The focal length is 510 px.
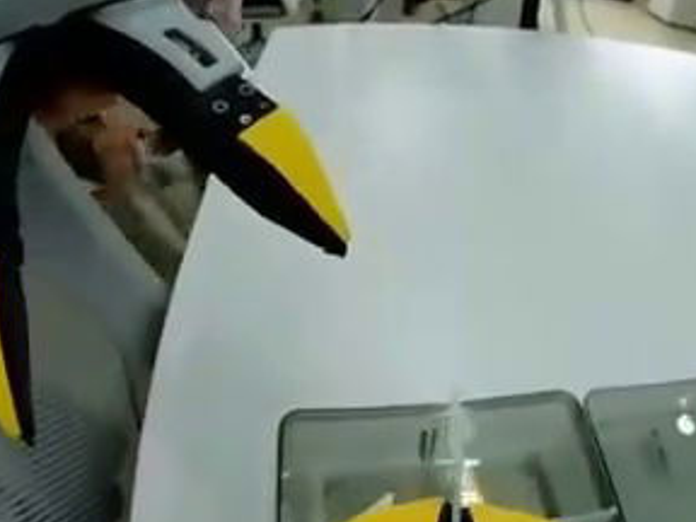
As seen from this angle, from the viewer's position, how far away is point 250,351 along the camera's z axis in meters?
0.265

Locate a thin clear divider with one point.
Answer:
(455, 428)

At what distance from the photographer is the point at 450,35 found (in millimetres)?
639

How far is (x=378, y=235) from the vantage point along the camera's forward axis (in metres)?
0.329

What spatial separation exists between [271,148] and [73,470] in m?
0.183

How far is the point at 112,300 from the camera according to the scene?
0.870ft

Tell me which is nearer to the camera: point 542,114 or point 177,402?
point 177,402

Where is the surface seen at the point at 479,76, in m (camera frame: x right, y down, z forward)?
(0.139, -0.206, 0.526)

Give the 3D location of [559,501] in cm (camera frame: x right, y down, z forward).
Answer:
(8.5, 10.3, 18.6)

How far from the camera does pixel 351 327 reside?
0.274 metres

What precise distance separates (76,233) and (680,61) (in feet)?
2.626

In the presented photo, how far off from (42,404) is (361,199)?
0.804 ft

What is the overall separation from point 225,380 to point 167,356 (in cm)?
4.0

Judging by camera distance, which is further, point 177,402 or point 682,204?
point 682,204

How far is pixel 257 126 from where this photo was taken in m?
0.152

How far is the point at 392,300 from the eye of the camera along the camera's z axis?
28.5cm

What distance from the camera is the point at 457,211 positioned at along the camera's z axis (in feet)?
1.129

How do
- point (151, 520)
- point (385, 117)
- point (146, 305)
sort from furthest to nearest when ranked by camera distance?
1. point (385, 117)
2. point (146, 305)
3. point (151, 520)
